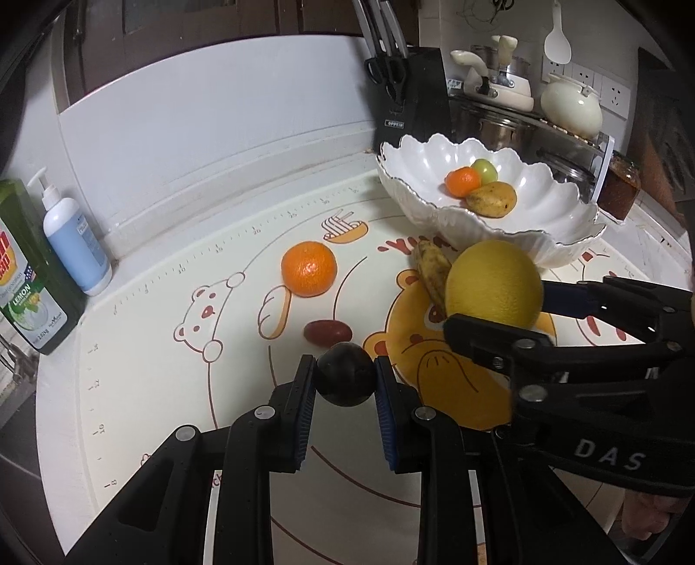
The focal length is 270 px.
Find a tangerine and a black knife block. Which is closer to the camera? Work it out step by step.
Tangerine: at (309, 267), depth ≈ 20.1 cm
Black knife block: at (423, 114), depth ≈ 37.3 cm
Comparison: 20.1 < 37.3
Closer: tangerine
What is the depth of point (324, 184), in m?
0.371
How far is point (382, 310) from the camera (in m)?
0.207
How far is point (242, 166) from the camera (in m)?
0.352
